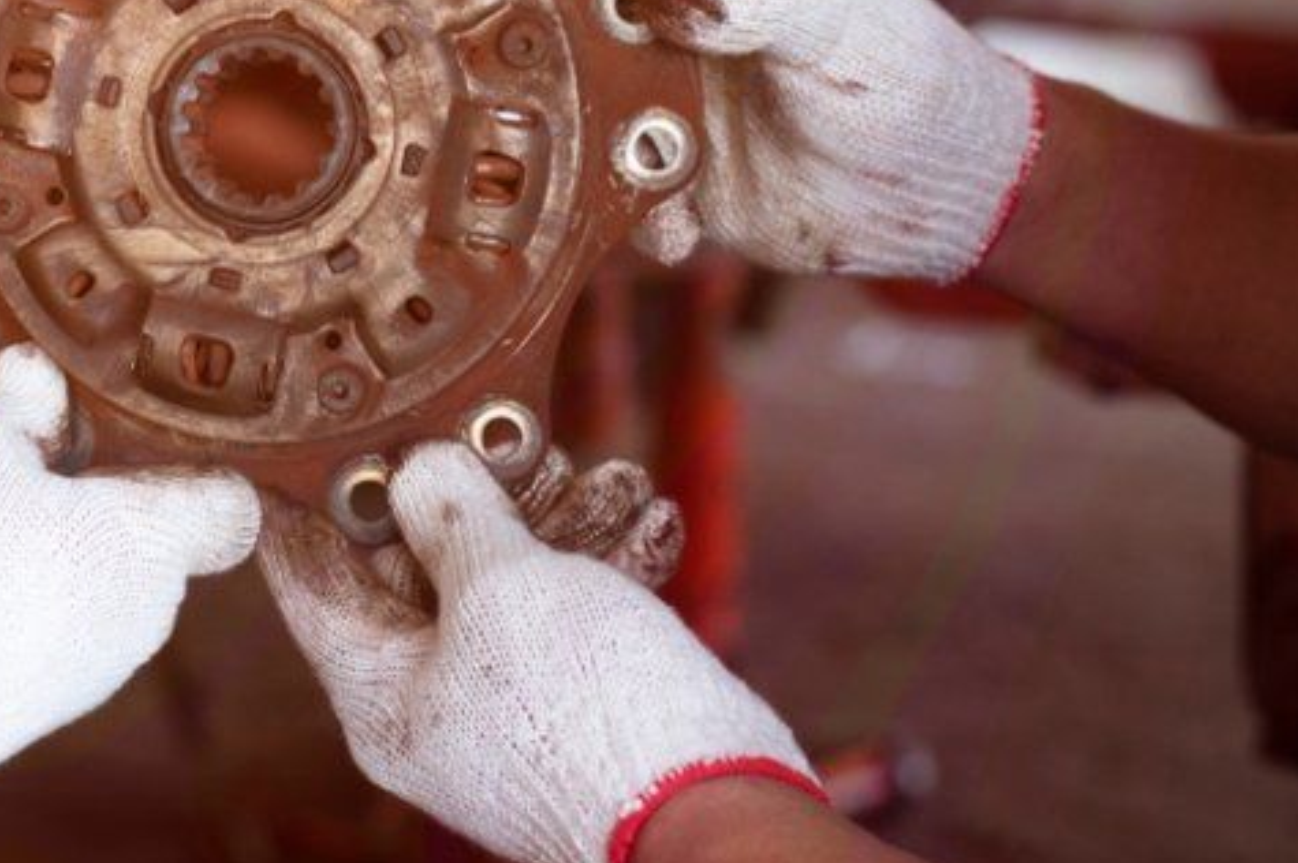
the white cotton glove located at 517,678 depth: 110.8cm
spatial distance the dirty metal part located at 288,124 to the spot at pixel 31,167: 12.0cm
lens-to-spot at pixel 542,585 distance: 112.2cm
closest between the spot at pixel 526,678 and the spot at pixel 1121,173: the spot at pixel 526,678
